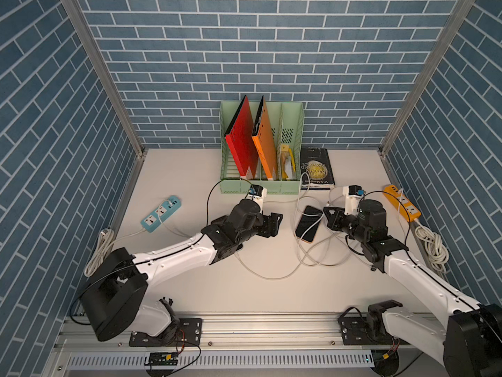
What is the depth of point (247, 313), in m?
0.800
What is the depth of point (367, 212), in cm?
65.9
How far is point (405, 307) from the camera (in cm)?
65.3
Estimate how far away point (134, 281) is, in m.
0.424
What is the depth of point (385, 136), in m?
1.225
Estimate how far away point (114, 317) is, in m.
0.415
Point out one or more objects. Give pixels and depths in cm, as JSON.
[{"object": "teal power strip", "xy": [151, 221], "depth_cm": 95.5}, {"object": "orange box folder", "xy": [262, 136], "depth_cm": 91.1}, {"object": "red box folder", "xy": [240, 139], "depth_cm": 86.0}, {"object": "black book with gold moon", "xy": [314, 162], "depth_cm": 115.2}, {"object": "yellow packet in organizer", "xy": [288, 164], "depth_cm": 111.9}]
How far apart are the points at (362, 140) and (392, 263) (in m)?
0.794
